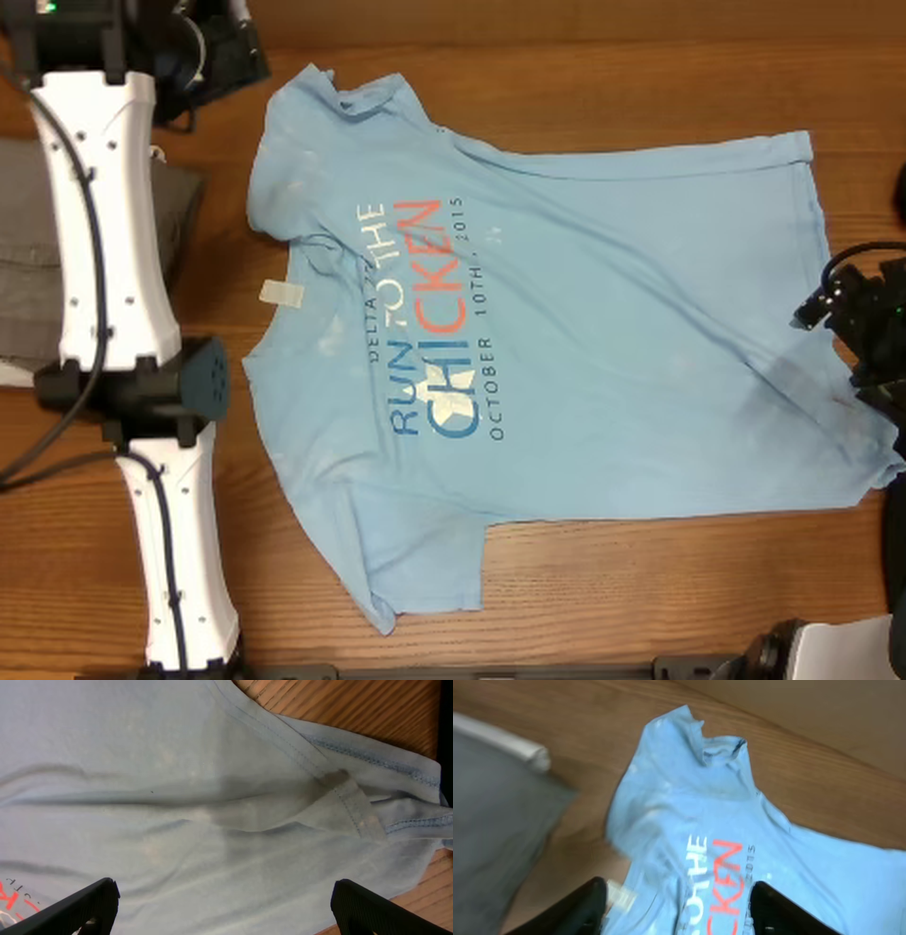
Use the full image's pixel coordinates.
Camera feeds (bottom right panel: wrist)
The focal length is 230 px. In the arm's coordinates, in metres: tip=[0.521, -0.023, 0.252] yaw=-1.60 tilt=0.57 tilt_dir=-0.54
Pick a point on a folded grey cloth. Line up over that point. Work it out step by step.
Folded grey cloth: at (495, 822)
Going straight down, the gripper lands at: (628, 836)
Offset right in the image: about -0.144 m
Offset up in the image: about 0.023 m
Image right, in the arm's axes = (cos(yaw), sin(yaw)) = (cos(-1.60), sin(-1.60)) = (-0.029, -1.000)
Image up, in the arm's axes = (-sin(yaw), cos(yaw)) = (1.000, -0.029)
Move = offset right * image right + offset up * image up = -0.144 * (-0.029, -1.000) + 0.023 * (1.000, -0.029) = (0.027, 0.143) m
Target = tip + move = (0.521, -0.023) + (0.027, 0.143) = (0.548, 0.120) m
Distance to move = sqrt(0.027^2 + 0.143^2) = 0.146 m
Lined up to begin with (within 0.02 m)? 0.146 >= 0.02, so no
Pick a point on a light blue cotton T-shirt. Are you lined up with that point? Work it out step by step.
Light blue cotton T-shirt: at (686, 792)
Going straight down, the gripper lands at: (628, 836)
Offset right in the image: about 0.090 m
Offset up in the image: about 0.068 m
Image right, in the arm's axes = (cos(yaw), sin(yaw)) = (cos(-1.60), sin(-1.60)) = (-0.029, -1.000)
Image up, in the arm's axes = (-sin(yaw), cos(yaw)) = (1.000, -0.029)
Move = offset right * image right + offset up * image up = 0.090 * (-0.029, -1.000) + 0.068 * (1.000, -0.029) = (0.065, -0.092) m
Target = tip + move = (0.521, -0.023) + (0.065, -0.092) = (0.586, -0.115) m
Distance to move = sqrt(0.065^2 + (-0.092)^2) = 0.113 m
Lined up (within 0.02 m)? 0.113 >= 0.02, so no
